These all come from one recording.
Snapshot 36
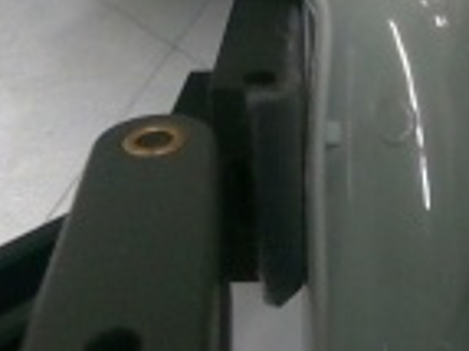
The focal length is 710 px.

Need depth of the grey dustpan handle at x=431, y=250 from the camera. 8.5 cm.
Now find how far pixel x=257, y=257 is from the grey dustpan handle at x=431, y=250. 2.1 cm.
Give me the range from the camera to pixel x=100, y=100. 12.5 cm.
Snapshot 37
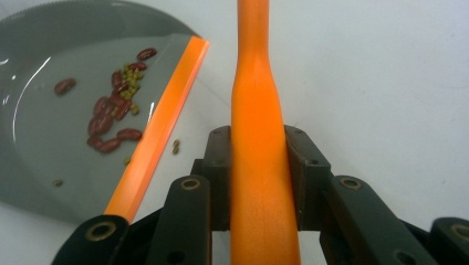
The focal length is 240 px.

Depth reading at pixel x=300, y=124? 18.0 cm.
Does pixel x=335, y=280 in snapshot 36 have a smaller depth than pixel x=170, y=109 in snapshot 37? Yes.
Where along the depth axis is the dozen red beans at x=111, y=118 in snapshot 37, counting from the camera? 18.8 cm.
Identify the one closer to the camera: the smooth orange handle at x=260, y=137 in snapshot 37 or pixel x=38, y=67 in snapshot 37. The smooth orange handle at x=260, y=137 in snapshot 37.
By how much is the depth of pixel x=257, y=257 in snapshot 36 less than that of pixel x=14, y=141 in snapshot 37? 9.3 cm.
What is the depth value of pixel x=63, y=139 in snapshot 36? 12.4 cm.
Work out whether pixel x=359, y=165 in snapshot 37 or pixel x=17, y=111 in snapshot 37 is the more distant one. Pixel x=17, y=111 in snapshot 37.
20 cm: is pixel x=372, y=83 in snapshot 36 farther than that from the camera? No.
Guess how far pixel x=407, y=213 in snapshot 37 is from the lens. 14.8 cm.
